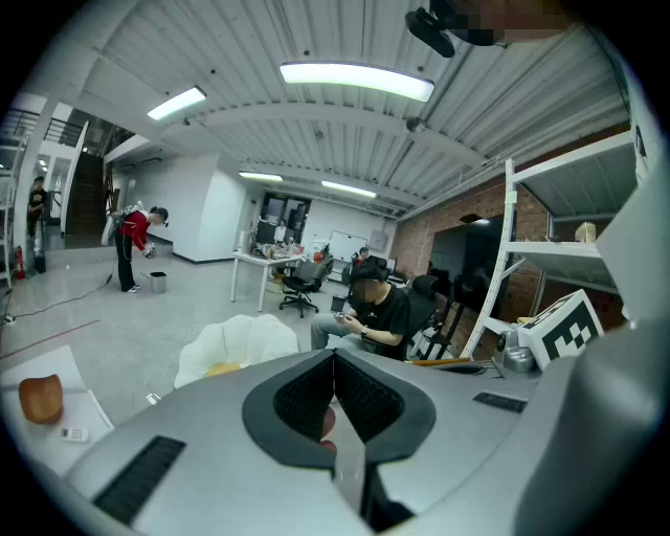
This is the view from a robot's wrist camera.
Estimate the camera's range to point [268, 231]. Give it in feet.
~8.3 ft.

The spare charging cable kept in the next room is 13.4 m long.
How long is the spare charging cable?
13.4 m

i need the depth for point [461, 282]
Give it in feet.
~3.9 ft.

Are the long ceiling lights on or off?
Switched on

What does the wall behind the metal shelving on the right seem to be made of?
It seems to be made of brick.

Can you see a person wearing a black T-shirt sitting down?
Yes, there is one

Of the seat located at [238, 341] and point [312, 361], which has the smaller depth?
Point [312, 361].

